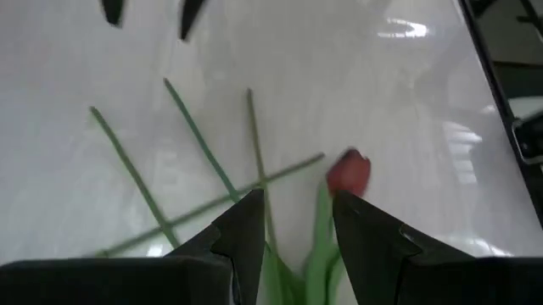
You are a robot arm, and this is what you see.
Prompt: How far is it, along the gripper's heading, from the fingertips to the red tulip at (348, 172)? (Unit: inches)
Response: I'd say 3.7 in.

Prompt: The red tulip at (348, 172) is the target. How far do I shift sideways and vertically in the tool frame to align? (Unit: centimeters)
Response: You'd move 4.5 cm right and 2.7 cm down.

